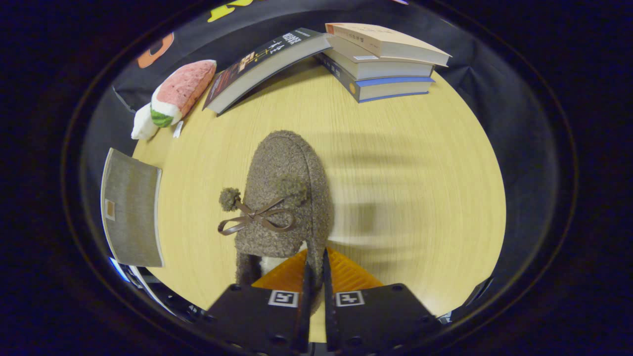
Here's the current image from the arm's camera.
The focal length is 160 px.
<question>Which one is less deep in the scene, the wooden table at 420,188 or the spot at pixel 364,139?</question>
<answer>wooden table at 420,188</answer>
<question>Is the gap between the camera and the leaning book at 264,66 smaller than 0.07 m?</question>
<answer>No.</answer>
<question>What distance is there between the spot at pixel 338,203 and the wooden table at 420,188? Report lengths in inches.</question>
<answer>4.3</answer>
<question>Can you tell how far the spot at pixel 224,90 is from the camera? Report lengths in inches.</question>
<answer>7.7</answer>
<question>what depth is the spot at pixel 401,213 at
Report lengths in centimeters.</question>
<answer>16.7</answer>
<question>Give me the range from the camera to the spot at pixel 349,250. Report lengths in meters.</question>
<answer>0.159</answer>
